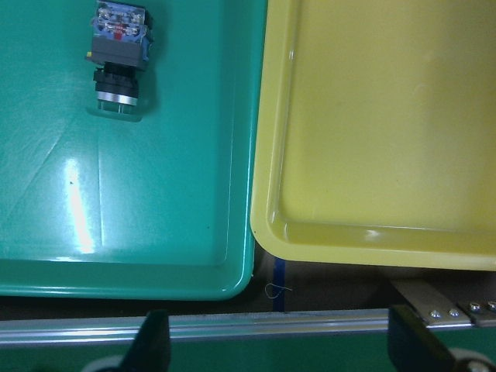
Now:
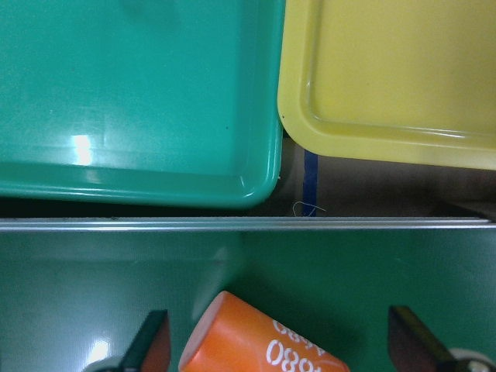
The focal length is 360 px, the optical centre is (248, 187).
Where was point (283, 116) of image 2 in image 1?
[255, 231]
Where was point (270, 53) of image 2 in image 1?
[244, 175]
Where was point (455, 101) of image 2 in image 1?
[400, 202]
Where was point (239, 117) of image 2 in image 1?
[219, 218]
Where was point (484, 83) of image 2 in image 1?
[425, 187]
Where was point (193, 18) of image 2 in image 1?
[177, 138]
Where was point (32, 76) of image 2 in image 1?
[34, 187]
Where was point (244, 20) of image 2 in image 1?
[222, 139]
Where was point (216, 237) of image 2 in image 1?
[201, 345]
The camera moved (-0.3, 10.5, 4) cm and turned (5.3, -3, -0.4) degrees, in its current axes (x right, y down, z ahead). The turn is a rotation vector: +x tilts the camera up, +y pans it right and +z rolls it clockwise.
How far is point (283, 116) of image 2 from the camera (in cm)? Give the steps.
Match in image 1: (255, 231)
Lens distortion: small
With the camera's turn undone = (255, 231) rotated by (-5.3, 3, 0.4) degrees = (274, 266)
Disparity in y = 266 − 116 = 150 px
Pixels from centre = 266 − 187 = 79 px
Depth = (focal length × move down − pixels from centre × move ahead) / disparity = (360 × 10.5 − 79 × 4) / 150 = (3780 − 316) / 150 = 3464 / 150 = 23.1 cm
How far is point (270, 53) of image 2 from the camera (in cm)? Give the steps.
Match in image 1: (244, 175)
Lens distortion: small
With the camera's turn undone = (244, 175) rotated by (-5.3, 3, 0.4) degrees = (263, 208)
Disparity in y = 208 − 53 = 155 px
Pixels from centre = 208 − 187 = 21 px
Depth = (focal length × move down − pixels from centre × move ahead) / disparity = (360 × 10.5 − 21 × 4) / 155 = (3780 − 84) / 155 = 3696 / 155 = 23.8 cm
